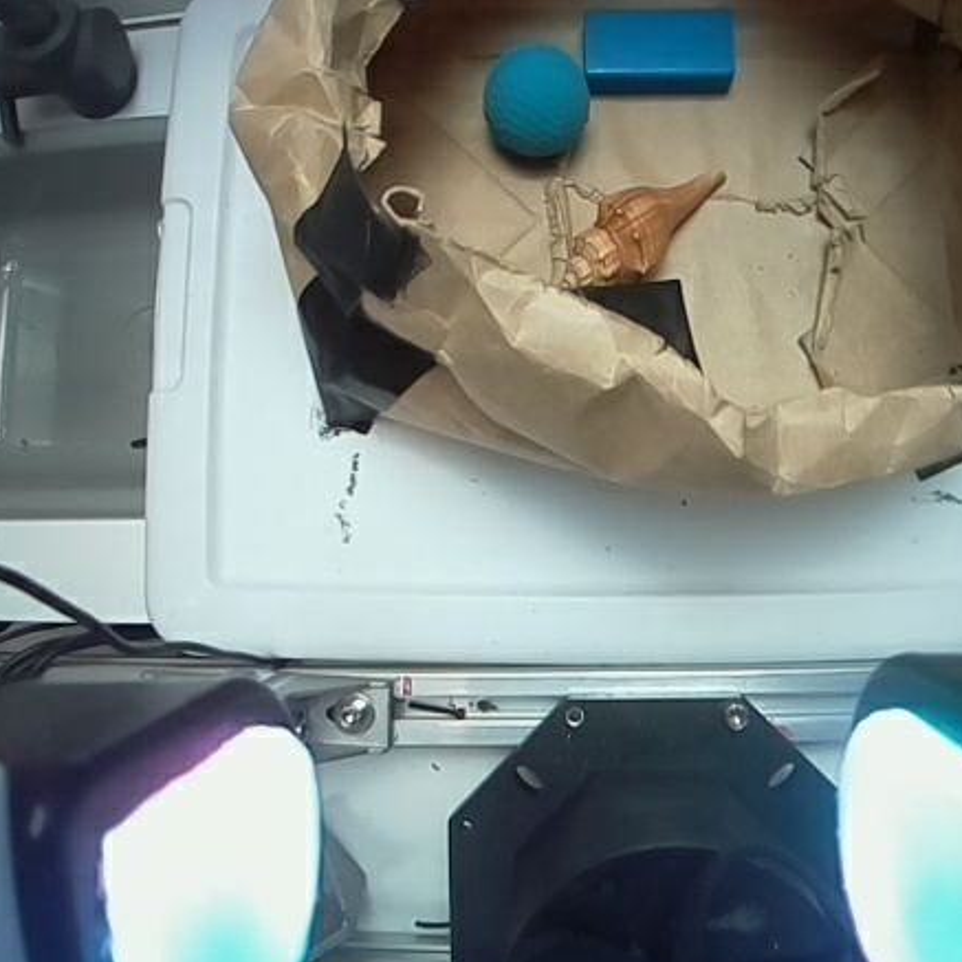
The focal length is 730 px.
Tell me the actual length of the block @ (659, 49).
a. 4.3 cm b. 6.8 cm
b. 6.8 cm
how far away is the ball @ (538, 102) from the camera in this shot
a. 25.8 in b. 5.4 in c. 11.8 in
c. 11.8 in
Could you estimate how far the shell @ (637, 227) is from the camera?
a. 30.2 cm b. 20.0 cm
a. 30.2 cm
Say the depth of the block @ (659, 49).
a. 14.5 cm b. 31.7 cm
b. 31.7 cm
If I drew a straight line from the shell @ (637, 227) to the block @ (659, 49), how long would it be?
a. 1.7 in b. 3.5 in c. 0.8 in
b. 3.5 in
